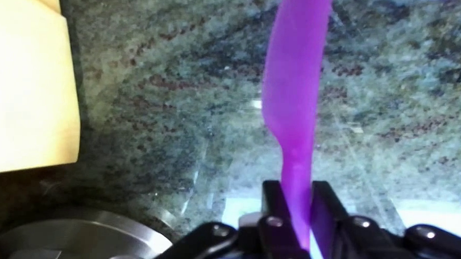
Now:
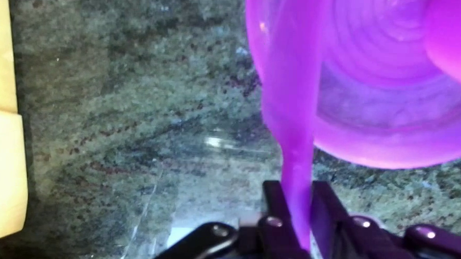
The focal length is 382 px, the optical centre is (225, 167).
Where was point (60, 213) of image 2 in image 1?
[117, 143]
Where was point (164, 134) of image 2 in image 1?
[238, 33]
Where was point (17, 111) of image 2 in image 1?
[61, 12]
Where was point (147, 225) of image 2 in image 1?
[219, 154]
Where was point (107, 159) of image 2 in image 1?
[170, 71]
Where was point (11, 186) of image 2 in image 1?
[61, 105]
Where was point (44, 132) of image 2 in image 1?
[93, 41]
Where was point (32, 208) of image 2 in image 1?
[86, 140]
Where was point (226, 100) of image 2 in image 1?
out of view
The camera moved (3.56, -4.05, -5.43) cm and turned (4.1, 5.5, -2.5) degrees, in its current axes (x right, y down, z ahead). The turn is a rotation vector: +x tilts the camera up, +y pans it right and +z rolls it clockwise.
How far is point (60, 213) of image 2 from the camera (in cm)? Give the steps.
In image 1: (117, 143)
Lens distortion: small
Corrected for the turn = (117, 143) rotated by (-4.1, -5.5, 2.5) degrees = (77, 164)
Disparity in y = 164 - 213 = -49 px
Pixels from centre = 164 - 167 = -3 px
Depth = (focal length · move down - pixels from centre · move ahead) / disparity = (382 · (-4.05) - (-3) · (-5.43)) / (-49) = (-1547.1 - 16.29) / (-49) = -1563.39 / (-49) = 31.9 cm
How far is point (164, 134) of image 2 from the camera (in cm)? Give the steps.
In image 1: (238, 33)
Lens distortion: small
Corrected for the turn = (238, 33) rotated by (-4.1, -5.5, 2.5) degrees = (207, 63)
Disparity in y = 63 - 134 = -71 px
Pixels from centre = 63 - 167 = -104 px
Depth = (focal length · move down - pixels from centre · move ahead) / disparity = (382 · (-4.05) - (-104) · (-5.43)) / (-71) = (-1547.1 - 564.72) / (-71) = -2111.82 / (-71) = 29.7 cm
